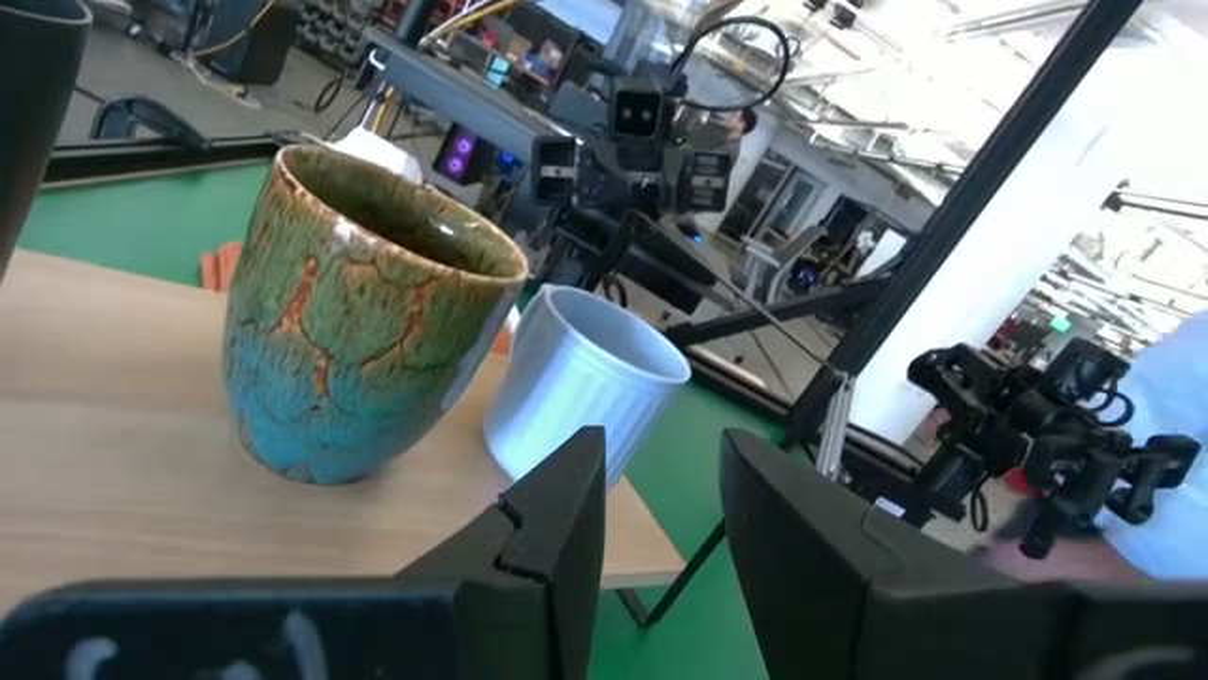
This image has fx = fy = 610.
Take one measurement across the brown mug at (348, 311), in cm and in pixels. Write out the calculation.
Real size ≈ 14.4 cm
Opposite edges: (262, 463), (422, 182)
Size in pixels = √((422 − 262)² + (463 − 182)²) = 323 px
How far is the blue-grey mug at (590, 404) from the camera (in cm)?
32.6
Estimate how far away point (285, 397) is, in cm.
23.4
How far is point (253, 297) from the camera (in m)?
0.225
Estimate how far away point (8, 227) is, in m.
0.191
